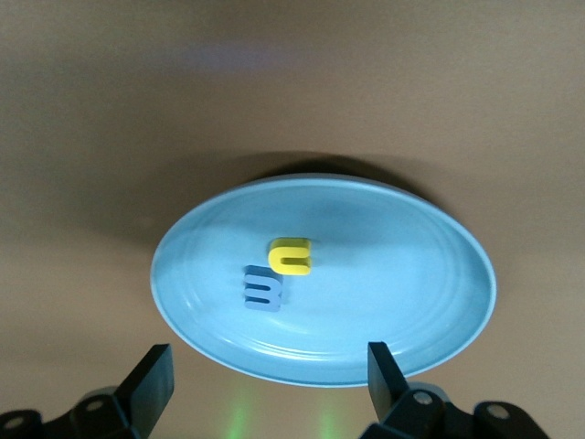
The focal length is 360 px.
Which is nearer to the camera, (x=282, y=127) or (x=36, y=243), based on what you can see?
(x=282, y=127)

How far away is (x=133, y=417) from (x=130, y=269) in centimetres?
13.9

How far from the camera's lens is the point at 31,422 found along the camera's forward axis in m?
0.097

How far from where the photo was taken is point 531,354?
26.7cm

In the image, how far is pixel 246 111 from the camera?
155 mm

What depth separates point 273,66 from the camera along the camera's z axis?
0.465ft

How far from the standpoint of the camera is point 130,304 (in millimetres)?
264

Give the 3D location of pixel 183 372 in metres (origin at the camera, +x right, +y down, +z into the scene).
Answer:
(-0.106, 0.144, 0.335)

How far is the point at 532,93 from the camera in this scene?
141 millimetres

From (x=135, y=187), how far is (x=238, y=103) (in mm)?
77

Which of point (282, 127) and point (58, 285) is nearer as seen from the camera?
point (282, 127)

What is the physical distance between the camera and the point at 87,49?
0.143 meters

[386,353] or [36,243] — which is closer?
[386,353]

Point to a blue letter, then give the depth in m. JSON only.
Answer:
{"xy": [265, 288], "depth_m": 0.224}

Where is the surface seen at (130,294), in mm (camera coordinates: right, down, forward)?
(-120, 54, 257)

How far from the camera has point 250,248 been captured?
0.674 feet

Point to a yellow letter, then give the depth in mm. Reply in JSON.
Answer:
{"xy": [290, 254], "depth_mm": 199}

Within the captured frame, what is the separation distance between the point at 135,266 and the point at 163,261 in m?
0.054

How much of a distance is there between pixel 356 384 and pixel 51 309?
0.809 feet
